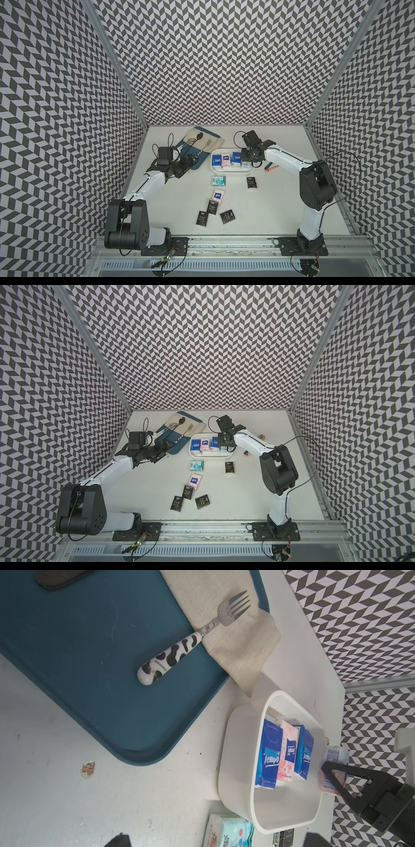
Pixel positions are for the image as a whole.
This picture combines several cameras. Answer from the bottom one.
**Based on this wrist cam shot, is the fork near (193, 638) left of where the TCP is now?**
Yes.

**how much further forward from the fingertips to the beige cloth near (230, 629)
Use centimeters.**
21cm along the approach axis.

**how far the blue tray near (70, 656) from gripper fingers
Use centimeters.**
Close to 15cm.

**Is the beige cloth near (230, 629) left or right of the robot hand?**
right

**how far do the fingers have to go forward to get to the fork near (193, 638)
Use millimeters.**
It's 155mm.

